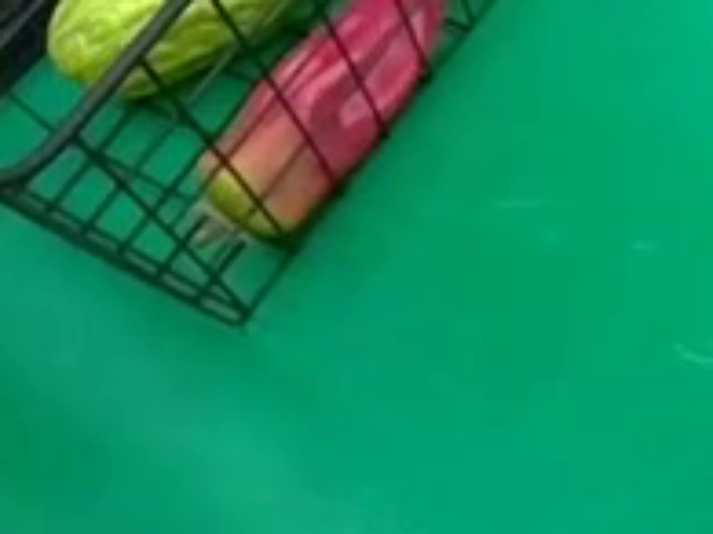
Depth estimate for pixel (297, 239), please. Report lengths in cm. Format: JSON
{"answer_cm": 46.7}
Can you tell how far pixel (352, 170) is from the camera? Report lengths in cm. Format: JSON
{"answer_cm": 47.3}
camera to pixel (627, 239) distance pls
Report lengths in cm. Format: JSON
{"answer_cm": 39.5}
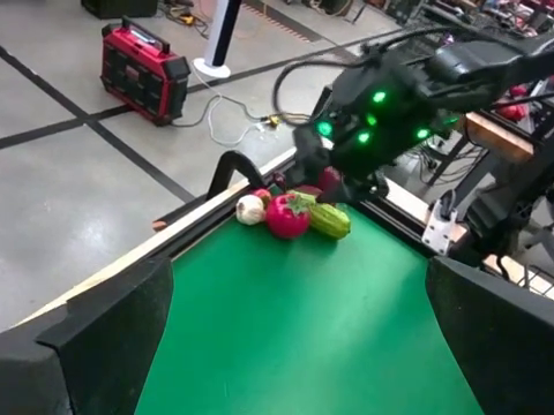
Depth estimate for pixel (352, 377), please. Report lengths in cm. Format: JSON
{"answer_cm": 46.5}
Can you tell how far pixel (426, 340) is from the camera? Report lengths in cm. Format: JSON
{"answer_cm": 55.2}
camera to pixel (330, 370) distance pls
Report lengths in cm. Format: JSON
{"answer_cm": 46.3}
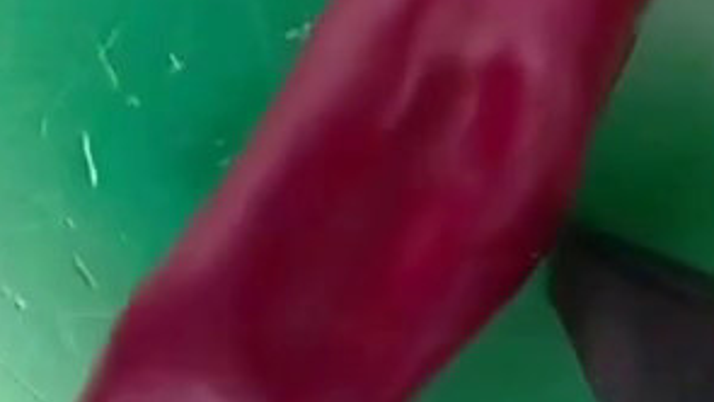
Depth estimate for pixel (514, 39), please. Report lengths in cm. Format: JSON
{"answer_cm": 8.4}
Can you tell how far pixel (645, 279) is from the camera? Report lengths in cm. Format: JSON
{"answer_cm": 9.7}
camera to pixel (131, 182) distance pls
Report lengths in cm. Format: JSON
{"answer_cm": 10.4}
